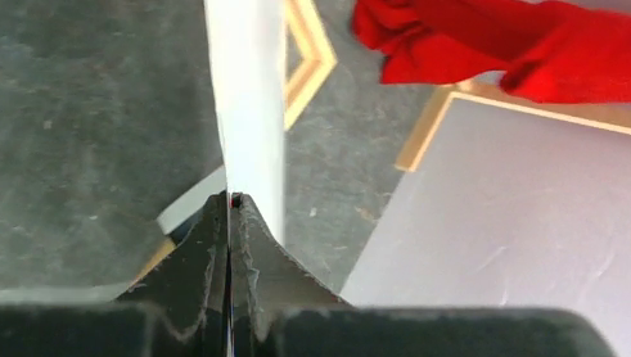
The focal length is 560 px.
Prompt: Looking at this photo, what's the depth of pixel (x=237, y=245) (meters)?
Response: 0.104m or so.

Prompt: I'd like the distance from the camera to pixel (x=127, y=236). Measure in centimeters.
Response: That's 40.6cm.

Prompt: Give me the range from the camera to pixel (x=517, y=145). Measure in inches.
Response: It's about 30.6in away.

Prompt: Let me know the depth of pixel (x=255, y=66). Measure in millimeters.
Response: I'd estimate 217mm.

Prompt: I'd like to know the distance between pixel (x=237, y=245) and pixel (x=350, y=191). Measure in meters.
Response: approx 0.559m

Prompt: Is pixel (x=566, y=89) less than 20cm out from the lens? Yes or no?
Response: no

